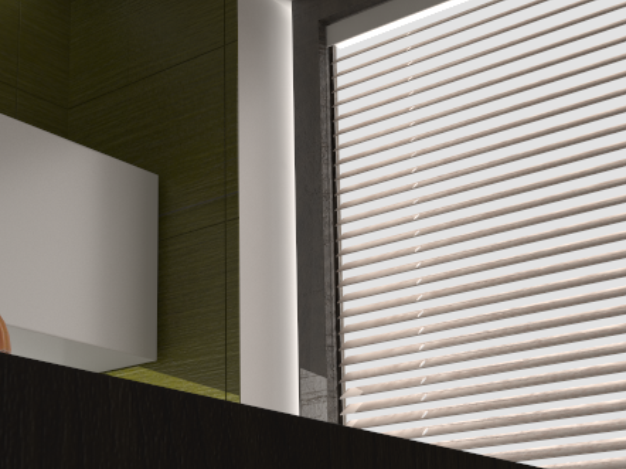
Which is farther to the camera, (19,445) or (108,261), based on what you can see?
(108,261)

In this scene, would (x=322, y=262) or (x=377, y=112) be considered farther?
(x=377, y=112)

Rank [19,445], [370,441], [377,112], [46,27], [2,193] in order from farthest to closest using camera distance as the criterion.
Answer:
[377,112] → [46,27] → [2,193] → [370,441] → [19,445]

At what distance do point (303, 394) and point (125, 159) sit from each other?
0.73m

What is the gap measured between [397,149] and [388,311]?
1.61 m

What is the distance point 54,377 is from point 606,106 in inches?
502

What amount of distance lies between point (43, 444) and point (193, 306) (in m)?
2.22

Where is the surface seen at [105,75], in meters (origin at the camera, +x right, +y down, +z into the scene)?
(-0.51, -0.38, 3.09)

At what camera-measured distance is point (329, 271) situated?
8.95 feet

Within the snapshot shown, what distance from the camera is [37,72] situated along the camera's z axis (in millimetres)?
3094

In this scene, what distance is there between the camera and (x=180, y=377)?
106 inches

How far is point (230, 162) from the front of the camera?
9.03 feet

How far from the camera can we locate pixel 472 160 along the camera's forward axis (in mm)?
12308

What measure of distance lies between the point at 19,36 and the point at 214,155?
0.65m

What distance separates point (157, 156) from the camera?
2.90m

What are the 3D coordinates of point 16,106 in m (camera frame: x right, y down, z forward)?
(-0.71, -0.30, 3.02)

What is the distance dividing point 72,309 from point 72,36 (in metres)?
0.93

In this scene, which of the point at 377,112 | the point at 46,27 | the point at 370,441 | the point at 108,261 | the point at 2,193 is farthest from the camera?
the point at 377,112

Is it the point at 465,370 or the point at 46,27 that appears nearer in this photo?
the point at 465,370

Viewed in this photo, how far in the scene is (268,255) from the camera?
2756 mm

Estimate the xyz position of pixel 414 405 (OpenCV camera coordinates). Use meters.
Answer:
(0.92, 1.56, 11.39)

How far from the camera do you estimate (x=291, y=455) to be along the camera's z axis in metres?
0.64

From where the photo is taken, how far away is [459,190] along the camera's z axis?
260 centimetres
